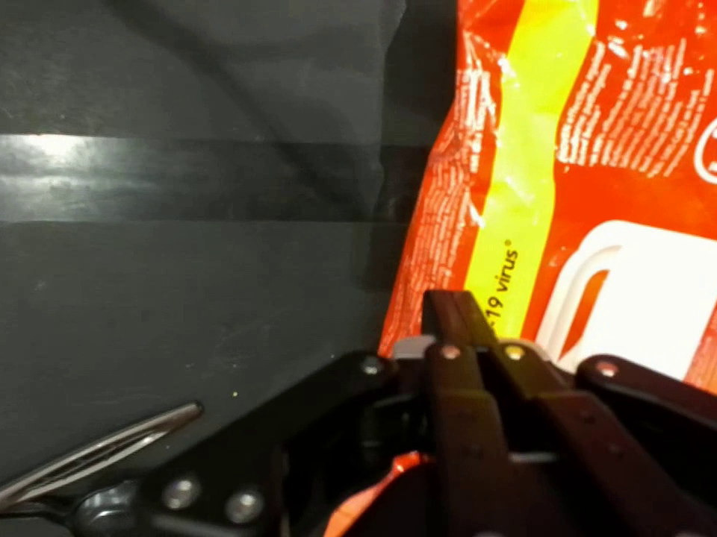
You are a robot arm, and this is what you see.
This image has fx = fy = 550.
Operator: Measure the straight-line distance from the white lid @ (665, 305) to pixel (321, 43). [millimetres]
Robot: approx. 154 mm
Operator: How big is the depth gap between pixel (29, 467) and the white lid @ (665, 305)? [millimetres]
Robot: approx. 43 mm
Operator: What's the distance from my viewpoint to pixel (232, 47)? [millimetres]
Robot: approx. 199 mm
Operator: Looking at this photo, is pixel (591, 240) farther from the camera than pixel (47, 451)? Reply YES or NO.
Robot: NO
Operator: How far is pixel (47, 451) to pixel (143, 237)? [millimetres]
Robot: approx. 104 mm
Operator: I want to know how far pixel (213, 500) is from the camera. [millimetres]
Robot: approx. 82 mm
